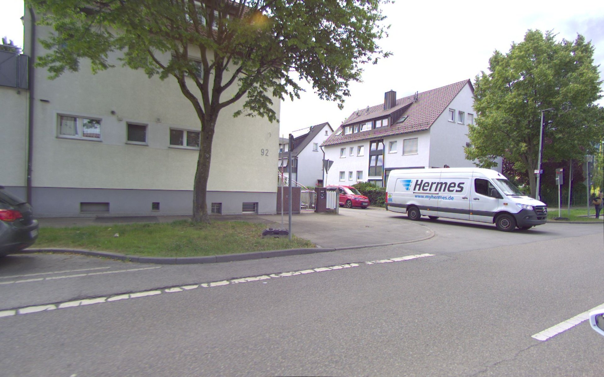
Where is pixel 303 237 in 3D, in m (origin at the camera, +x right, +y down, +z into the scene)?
(-0.03, 1.22, 8.35)

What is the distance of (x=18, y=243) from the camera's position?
5.54 metres

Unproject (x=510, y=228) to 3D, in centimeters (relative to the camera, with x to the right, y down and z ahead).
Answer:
(840, 148, 1261)

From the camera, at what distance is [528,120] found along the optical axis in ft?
67.8

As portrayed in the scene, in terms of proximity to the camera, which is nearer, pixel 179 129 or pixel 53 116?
pixel 53 116

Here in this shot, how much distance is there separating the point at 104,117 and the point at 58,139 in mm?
1563

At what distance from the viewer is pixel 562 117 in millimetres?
17986

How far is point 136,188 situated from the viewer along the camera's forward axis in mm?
11871

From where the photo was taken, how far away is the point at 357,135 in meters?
34.6

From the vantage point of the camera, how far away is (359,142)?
35.0m

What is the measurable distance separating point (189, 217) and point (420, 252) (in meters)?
8.23

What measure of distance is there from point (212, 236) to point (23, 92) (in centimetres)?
810

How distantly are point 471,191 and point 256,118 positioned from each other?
33.1ft

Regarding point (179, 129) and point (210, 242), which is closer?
point (210, 242)

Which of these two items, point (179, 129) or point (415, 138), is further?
point (415, 138)

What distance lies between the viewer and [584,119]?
58.5 feet

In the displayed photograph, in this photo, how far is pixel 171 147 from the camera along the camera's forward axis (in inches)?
488

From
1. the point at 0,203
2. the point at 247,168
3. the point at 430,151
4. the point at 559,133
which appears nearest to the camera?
the point at 0,203

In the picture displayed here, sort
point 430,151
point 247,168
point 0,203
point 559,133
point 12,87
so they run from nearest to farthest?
point 0,203 → point 12,87 → point 247,168 → point 559,133 → point 430,151

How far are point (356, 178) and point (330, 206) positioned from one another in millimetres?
18784

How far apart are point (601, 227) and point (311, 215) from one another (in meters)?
12.7

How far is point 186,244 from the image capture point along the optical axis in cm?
740

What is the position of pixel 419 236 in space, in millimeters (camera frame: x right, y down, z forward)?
(3696, 1396, 9932)
